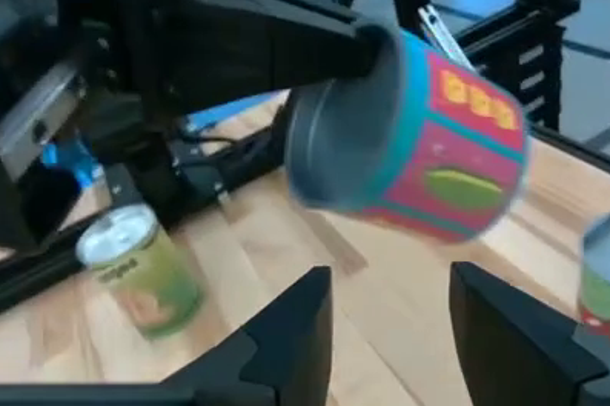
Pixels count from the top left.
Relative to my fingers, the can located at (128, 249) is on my left.
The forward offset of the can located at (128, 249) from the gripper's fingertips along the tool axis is 25.5 centimetres.
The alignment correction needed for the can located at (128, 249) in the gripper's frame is 18.0 centimetres to the left and 11.5 centimetres down.
